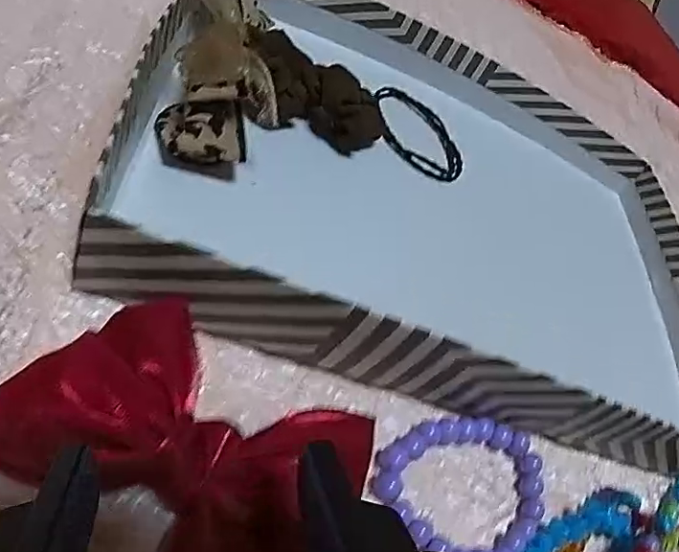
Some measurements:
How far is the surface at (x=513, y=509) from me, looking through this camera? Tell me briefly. From where the picture was taken, the surface at (x=513, y=509) is about 198 mm away.
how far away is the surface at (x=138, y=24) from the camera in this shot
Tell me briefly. In this image, the depth of the surface at (x=138, y=24) is roughly 265 mm.
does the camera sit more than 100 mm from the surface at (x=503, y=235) Yes.
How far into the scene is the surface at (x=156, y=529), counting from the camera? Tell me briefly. The depth of the surface at (x=156, y=529) is 136 mm.
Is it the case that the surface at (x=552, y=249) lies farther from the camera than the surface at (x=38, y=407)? Yes.
